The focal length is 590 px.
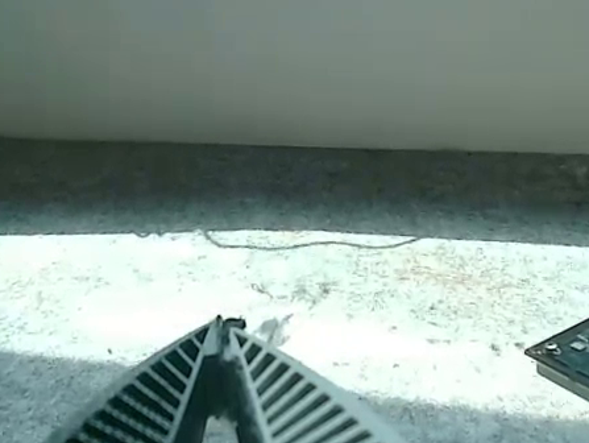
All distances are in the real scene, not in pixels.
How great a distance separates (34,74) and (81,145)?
72mm

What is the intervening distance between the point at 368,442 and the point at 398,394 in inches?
8.72

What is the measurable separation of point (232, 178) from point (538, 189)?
0.755 feet

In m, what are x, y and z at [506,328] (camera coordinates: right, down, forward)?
(0.118, 0.060, 0.338)

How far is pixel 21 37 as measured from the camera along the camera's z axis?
499 millimetres

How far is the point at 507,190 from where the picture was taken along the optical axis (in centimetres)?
44.9

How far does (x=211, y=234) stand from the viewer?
42.1 centimetres

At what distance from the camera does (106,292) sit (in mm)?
376

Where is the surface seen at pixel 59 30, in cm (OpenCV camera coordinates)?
(-19.6, -15.9, 49.1)

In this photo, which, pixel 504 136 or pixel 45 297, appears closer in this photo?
pixel 45 297

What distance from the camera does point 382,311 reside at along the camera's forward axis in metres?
0.352

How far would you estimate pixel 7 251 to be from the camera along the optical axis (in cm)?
41.5

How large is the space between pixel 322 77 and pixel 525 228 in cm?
19.2

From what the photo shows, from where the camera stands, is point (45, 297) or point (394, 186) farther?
point (394, 186)

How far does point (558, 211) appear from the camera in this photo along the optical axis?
1.394 ft

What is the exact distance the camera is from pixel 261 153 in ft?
1.677

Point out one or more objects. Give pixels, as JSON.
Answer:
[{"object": "thin cable", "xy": [303, 245]}]

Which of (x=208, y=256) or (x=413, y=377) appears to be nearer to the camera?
(x=413, y=377)
